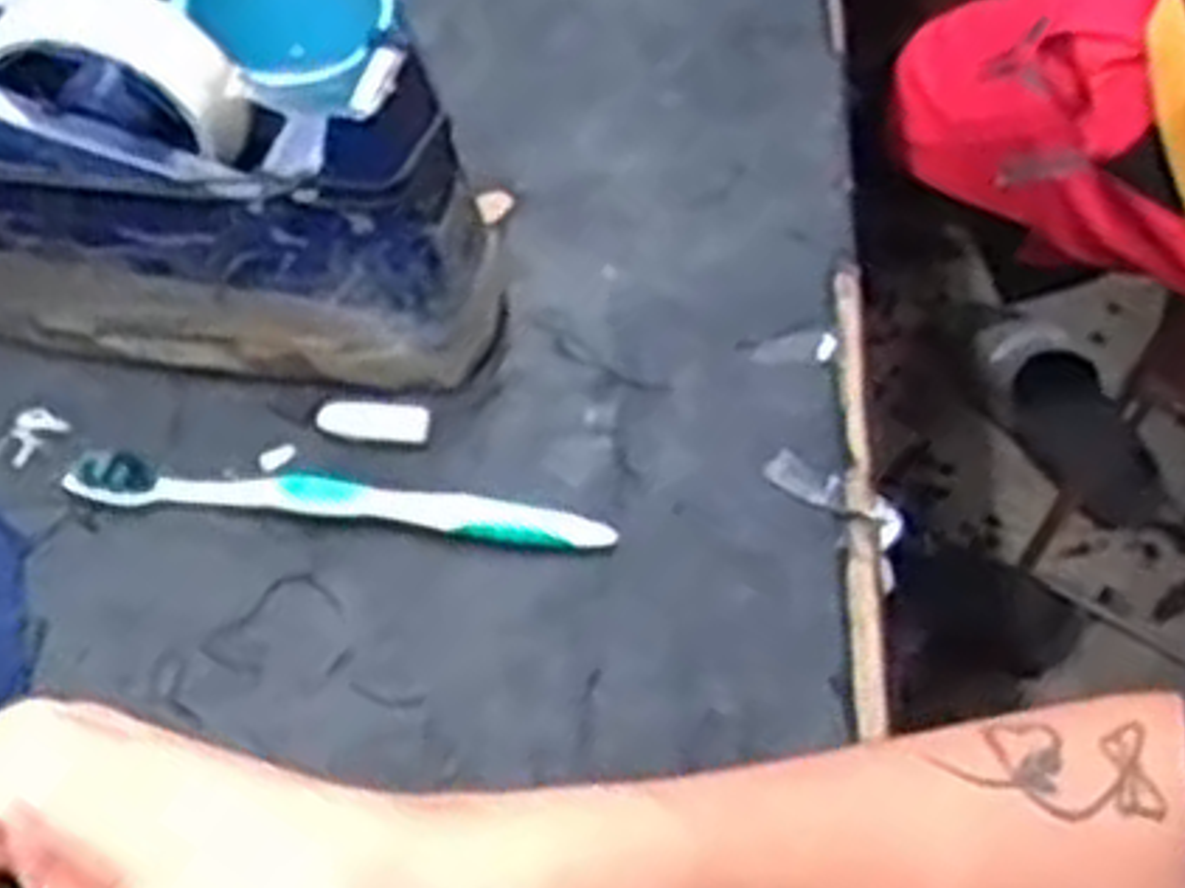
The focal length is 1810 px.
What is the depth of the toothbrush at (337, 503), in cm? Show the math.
Opposite edges: (64, 474), (618, 536)
Actual span across the line of sight ≈ 18.2 cm
Span in pixels = √((618 - 64)² + (536 - 474)²) = 557 px
Depth = focal length × actual span / span in pixels = 1810 × 18.2 / 557 = 59.1 cm
